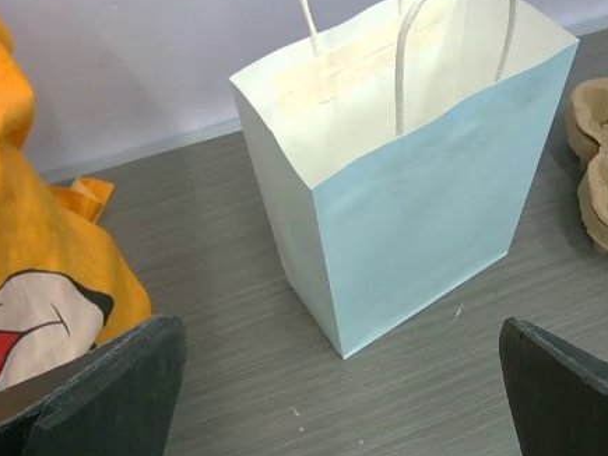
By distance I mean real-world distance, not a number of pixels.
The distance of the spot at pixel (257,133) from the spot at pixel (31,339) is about 18 centimetres.
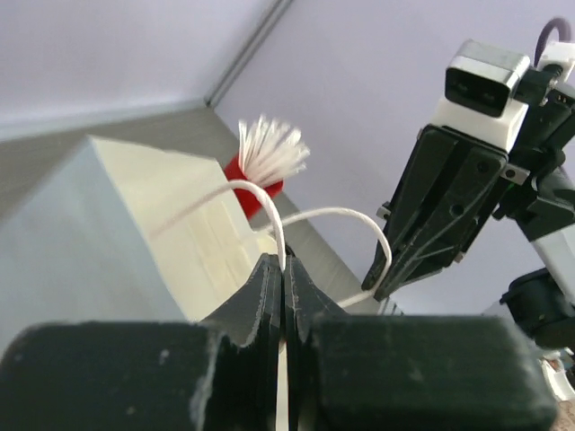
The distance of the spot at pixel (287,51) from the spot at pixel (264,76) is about 9 centimetres.
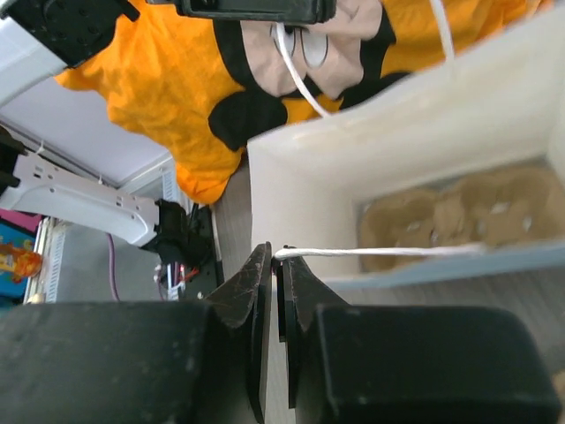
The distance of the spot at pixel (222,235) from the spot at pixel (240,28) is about 36 centimetres.
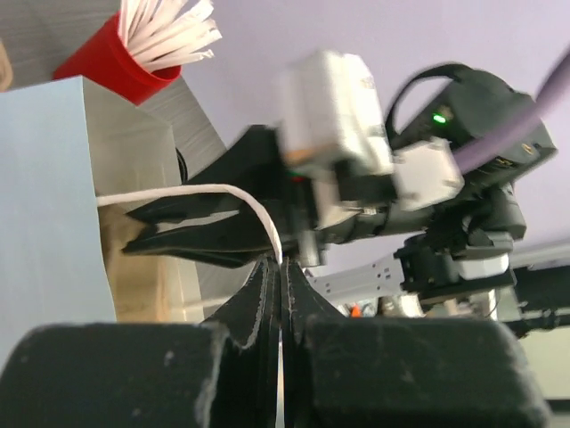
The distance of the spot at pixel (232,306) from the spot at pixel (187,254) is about 15 centimetres.
